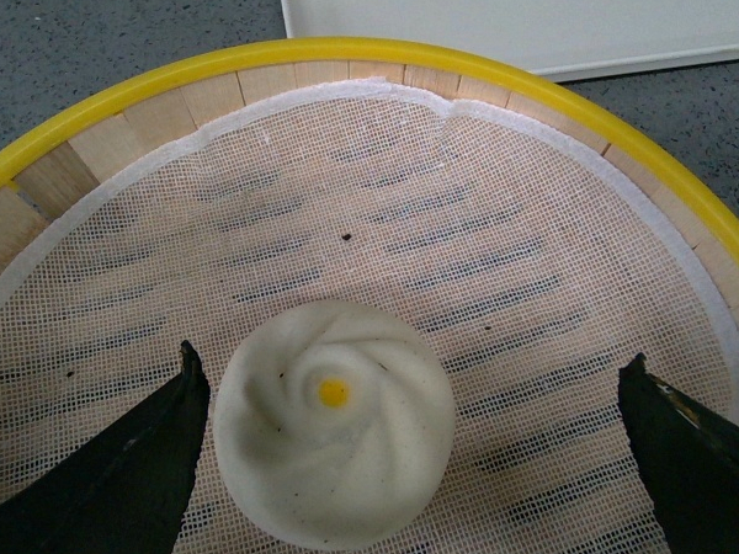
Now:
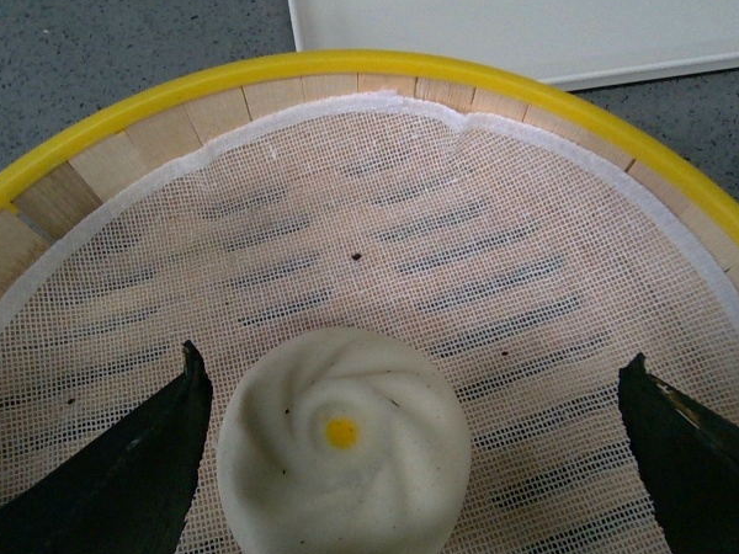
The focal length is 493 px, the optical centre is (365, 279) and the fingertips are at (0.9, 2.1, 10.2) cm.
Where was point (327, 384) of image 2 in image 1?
[319, 349]
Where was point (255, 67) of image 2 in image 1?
[249, 52]
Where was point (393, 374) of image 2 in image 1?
[382, 341]
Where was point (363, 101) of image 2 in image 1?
[354, 87]
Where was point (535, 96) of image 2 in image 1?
[517, 84]
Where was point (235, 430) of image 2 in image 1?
[232, 394]
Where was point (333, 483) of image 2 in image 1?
[325, 439]
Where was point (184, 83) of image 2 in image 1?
[180, 66]
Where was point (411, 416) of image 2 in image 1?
[399, 379]
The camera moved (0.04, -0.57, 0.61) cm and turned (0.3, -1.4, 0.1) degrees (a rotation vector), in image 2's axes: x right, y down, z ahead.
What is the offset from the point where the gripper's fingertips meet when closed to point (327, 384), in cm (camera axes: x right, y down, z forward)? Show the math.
Same point in image 1: (319, 349)
Lens distortion: small
Without the rotation = (319, 349) rotated by (-0.3, 1.4, -0.1) degrees = (331, 352)
Parallax in y = 352 - 384 = -32 px
Pixels from centre = 352 - 279 = 73 px
Depth = (focal length * move down - pixels from centre * move ahead) / parallax = (493 * (-0.57) - 73 * 0.61) / (-32) = (-281.01 - 44.53) / (-32) = -325.54 / (-32) = 10.2 cm
Right of the camera = (x - centre x) * depth / focal length = (327 - 365) * 10.2 / 493 = -0.8 cm
Down from the camera = (y - centre y) * depth / focal length = (384 - 279) * 10.2 / 493 = 2.2 cm
From the fingertips = (right, down, depth) - fingertips = (-0.8, 2.2, 10.2) - (0.9, 2.1, 10.2) = (-1.7, 0.1, 0.0) cm
Between the fingers? yes
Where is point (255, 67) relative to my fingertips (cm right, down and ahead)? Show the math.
Same point in image 1: (249, 52)
Lens distortion: small
Without the rotation = (249, 52) rotated by (-0.3, 1.4, -0.1) degrees = (262, 57)
Parallax in y = 57 - 67 = -10 px
Pixels from centre = 57 - 279 = -222 px
Depth = (focal length * move down - pixels from centre * move ahead) / parallax = (493 * (-0.57) - (-222) * 0.61) / (-10) = (-281.01 - (-135.42)) / (-10) = -145.59 / (-10) = 14.6 cm
Right of the camera = (x - centre x) * depth / focal length = (255 - 365) * 14.6 / 493 = -3.3 cm
Down from the camera = (y - centre y) * depth / focal length = (67 - 279) * 14.6 / 493 = -6.3 cm
From the fingertips = (right, down, depth) - fingertips = (-3.3, -6.3, 14.6) - (0.9, 2.1, 10.2) = (-4.2, -8.4, 4.4) cm
Between the fingers? no
